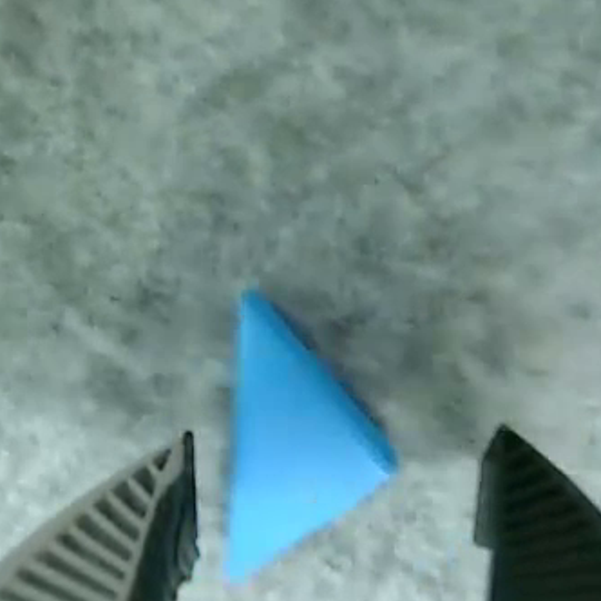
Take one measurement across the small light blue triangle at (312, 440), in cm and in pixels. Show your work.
True size ≈ 2.5 cm
Edge pixels: (230, 435), (391, 446)
Size in pixels = √((391 - 230)² + (446 - 435)²) = 161 px
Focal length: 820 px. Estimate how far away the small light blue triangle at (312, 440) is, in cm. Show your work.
Distance = focal length × true size / size in pixels = 820 × 2.5 / 161 = 12.7 cm
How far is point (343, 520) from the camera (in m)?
0.13
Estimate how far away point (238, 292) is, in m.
0.12
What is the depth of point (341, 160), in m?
0.11
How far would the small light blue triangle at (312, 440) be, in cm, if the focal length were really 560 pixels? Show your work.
Distance = focal length × true size / size in pixels = 560 × 2.5 / 161 = 8.7 cm
